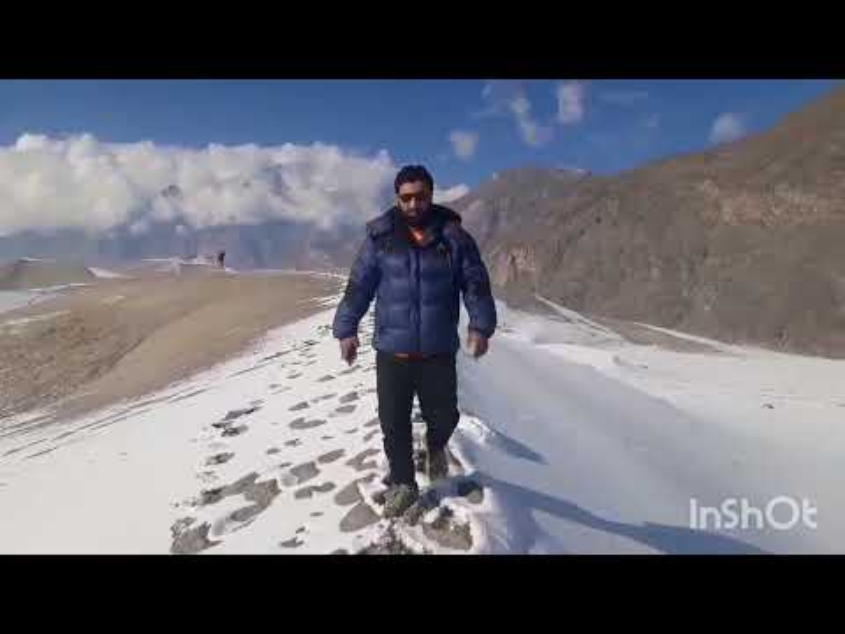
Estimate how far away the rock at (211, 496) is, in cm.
513.7
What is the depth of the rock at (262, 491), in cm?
491.0
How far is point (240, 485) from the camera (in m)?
5.199
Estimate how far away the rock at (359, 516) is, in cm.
402.1
